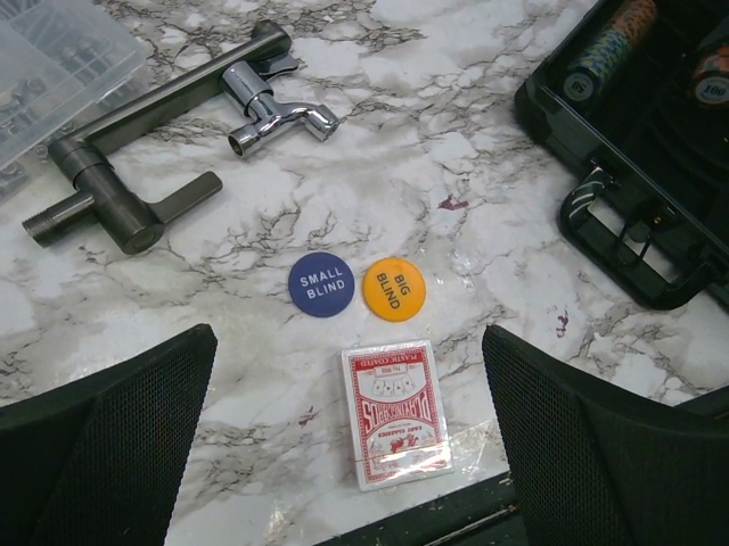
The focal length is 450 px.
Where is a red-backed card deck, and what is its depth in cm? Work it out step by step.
Position in the image: (391, 380)
Endpoints: (387, 345), (406, 481)
Apparent span = √((406 − 387)² + (481 − 345)²) = 137 px
Real span ≈ 8.8 cm
Depth = focal length × real span / apparent span = 450 × 8.8 / 137 = 28.9 cm
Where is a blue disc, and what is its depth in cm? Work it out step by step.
Position in the image: (320, 279)
Endpoints: (288, 284), (354, 284)
Apparent span = 354 − 288 = 66 px
Real span ≈ 4.8 cm
Depth = focal length × real span / apparent span = 450 × 4.8 / 66 = 32.7 cm
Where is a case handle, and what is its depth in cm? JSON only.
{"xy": [586, 232], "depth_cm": 37.6}
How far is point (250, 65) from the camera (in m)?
0.335
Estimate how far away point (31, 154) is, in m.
0.276
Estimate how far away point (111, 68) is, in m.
0.292
